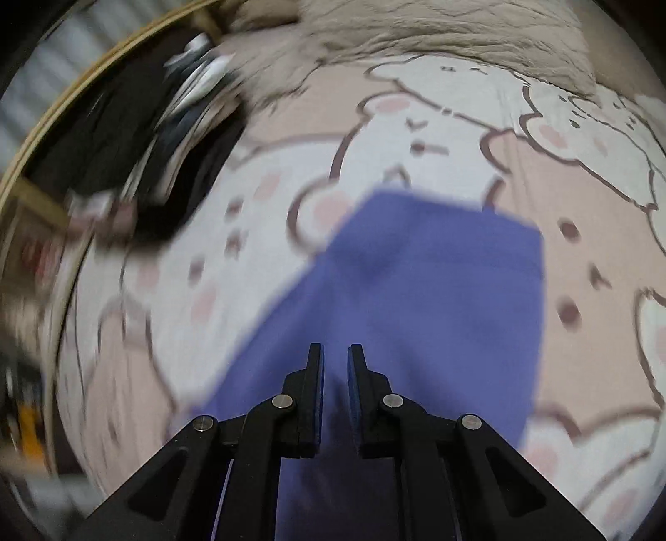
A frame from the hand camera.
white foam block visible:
No
